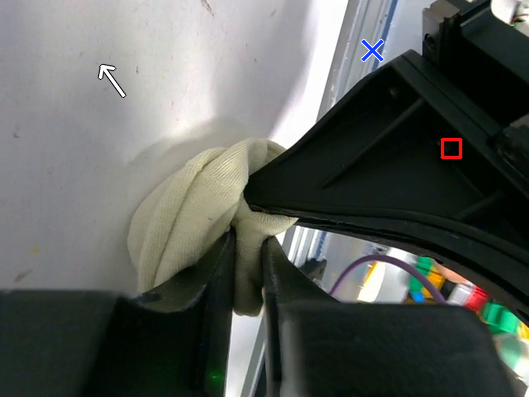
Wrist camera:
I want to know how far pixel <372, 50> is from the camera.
24.5cm

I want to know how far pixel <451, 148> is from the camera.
10.6cm

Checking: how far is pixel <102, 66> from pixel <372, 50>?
22.2cm

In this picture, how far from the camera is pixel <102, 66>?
8.0cm

